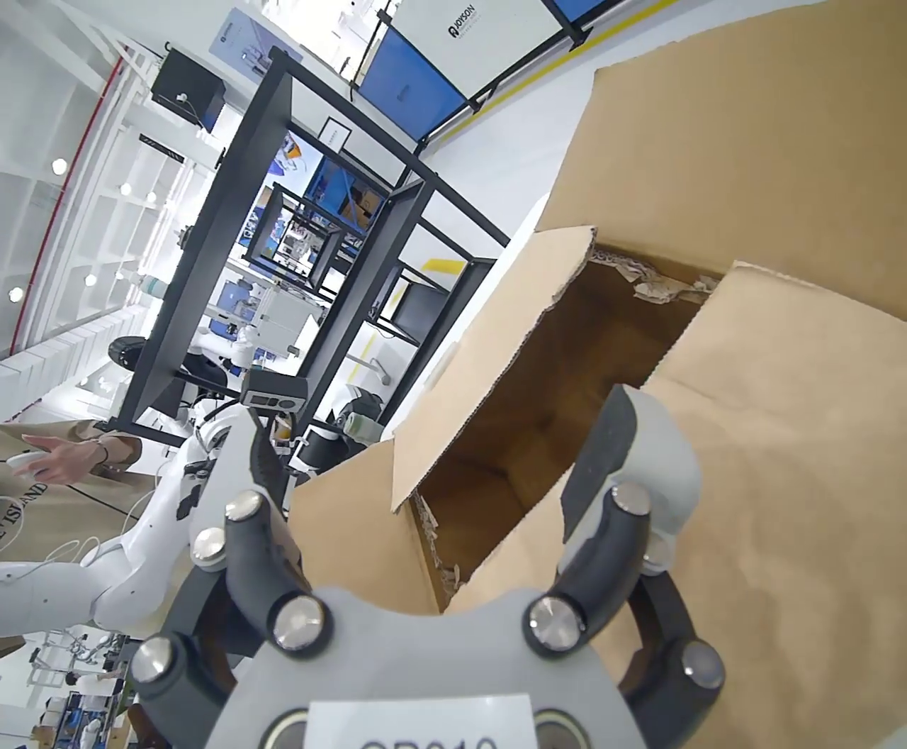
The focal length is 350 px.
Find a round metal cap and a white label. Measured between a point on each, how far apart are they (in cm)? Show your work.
Round metal cap: at (555, 625), depth ≈ 5.8 cm
White label: at (468, 721), depth ≈ 5.3 cm
Gap across the image ≈ 2.0 cm
Depth gap = 5.8 - 5.3 = 0.5 cm
Distance = sqrt(gap across the image^2 + depth gap^2) = sqrt(2.0^2 + 0.5^2) = 2.1 cm
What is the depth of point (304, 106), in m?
3.131
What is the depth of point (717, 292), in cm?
15.2
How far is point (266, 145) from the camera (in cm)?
69.1
